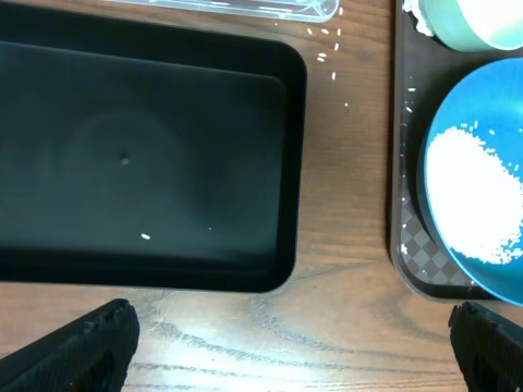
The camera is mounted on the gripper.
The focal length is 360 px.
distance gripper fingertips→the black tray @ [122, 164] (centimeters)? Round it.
23 cm
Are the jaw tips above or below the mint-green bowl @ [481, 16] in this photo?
Below
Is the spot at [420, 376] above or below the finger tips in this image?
Below
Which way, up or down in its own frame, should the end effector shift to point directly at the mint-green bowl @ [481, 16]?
Up
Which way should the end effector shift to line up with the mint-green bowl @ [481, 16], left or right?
Right
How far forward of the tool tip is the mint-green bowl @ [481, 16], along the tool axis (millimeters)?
306 mm
